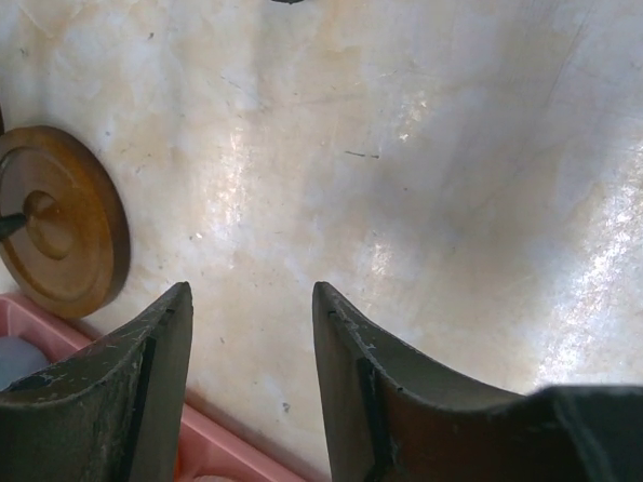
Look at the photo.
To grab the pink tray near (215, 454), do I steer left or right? left
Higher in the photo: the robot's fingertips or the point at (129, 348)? the robot's fingertips
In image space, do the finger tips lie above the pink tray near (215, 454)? yes
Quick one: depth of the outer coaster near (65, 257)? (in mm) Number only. 261
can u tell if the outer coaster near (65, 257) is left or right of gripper left
